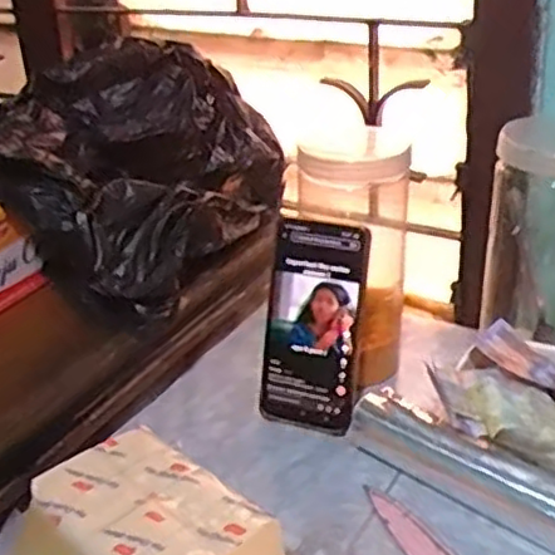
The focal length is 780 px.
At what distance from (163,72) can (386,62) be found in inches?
9.17

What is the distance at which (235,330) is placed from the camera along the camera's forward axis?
78.7 centimetres

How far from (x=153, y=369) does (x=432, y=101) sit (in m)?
0.373

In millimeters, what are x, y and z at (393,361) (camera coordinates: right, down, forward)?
(103, 74, 693)

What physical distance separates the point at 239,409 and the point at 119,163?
0.239 meters

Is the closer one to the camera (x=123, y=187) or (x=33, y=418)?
(x=33, y=418)

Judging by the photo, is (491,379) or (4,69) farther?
(4,69)

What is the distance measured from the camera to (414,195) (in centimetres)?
81.0

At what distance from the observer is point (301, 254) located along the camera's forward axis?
0.613 m

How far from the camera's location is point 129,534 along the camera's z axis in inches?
17.33

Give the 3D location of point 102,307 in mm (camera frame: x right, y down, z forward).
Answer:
(-136, 23, 611)

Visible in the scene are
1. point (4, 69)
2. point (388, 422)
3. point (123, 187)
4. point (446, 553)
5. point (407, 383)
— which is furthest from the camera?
point (4, 69)

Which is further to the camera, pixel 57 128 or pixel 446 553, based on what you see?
pixel 57 128

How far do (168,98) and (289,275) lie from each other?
21.4cm

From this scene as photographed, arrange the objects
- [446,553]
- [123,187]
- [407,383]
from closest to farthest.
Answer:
[446,553] → [123,187] → [407,383]

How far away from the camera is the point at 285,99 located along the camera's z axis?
887 mm

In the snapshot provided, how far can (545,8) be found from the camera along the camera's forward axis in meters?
0.617

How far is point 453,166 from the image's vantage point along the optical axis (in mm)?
819

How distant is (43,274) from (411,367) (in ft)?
1.115

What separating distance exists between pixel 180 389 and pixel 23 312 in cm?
15.1

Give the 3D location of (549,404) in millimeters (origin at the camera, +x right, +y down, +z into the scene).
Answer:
(195, 91, 561)

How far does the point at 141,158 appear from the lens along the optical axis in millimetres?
705

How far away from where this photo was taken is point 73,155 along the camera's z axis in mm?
656
